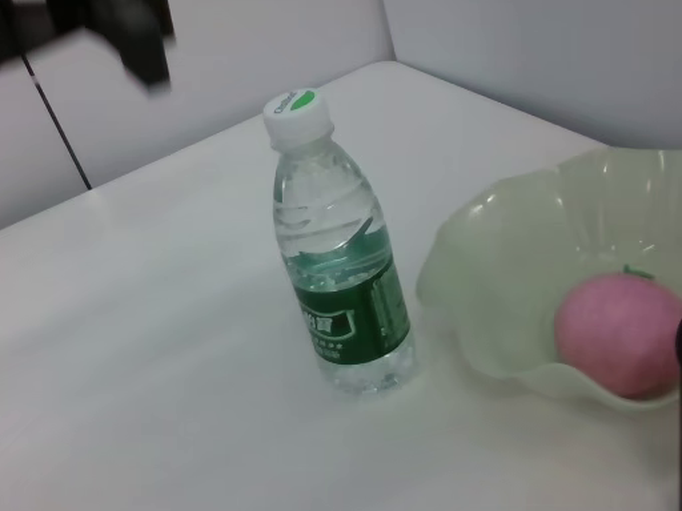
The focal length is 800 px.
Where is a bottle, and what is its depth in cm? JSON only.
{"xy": [329, 218], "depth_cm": 41.0}
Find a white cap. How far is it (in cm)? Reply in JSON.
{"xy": [296, 117], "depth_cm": 38.3}
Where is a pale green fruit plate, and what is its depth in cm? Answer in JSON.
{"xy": [601, 212], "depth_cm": 51.1}
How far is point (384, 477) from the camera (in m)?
0.425
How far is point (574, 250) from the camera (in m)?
0.512
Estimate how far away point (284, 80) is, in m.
0.878
